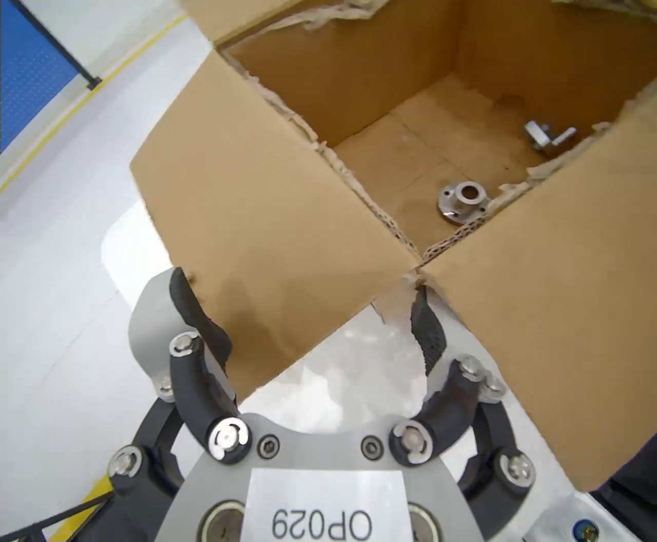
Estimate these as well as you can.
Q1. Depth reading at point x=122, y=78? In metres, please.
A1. Around 1.745 metres.

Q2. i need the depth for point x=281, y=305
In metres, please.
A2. Around 0.120 metres.

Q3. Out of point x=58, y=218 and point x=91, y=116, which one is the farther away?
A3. Point x=91, y=116.

